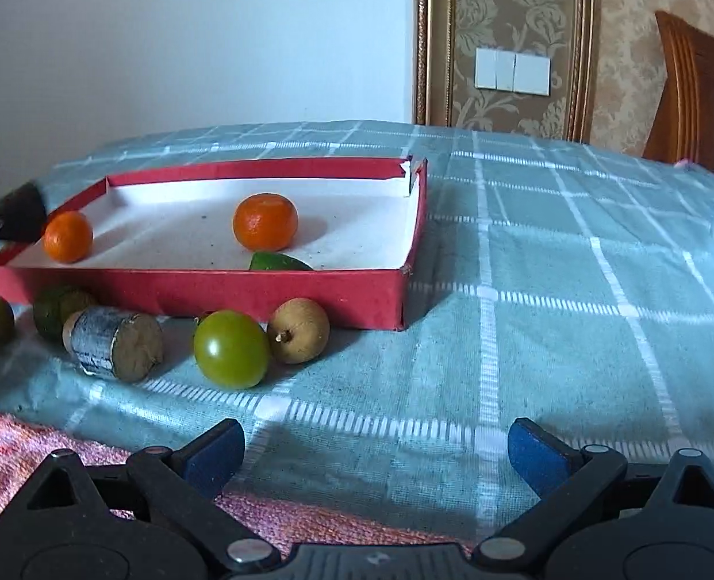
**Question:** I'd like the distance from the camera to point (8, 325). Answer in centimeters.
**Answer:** Somewhere near 20.8 centimeters.

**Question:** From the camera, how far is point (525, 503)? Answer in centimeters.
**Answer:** Roughly 12.8 centimeters from the viewpoint.

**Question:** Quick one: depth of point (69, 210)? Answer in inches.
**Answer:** Roughly 13.2 inches from the viewpoint.

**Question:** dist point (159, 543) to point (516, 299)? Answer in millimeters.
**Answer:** 222 millimeters

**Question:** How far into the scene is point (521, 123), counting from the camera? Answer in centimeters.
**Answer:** I'd say 85.6 centimeters.

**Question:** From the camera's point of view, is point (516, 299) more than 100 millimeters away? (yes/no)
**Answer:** yes

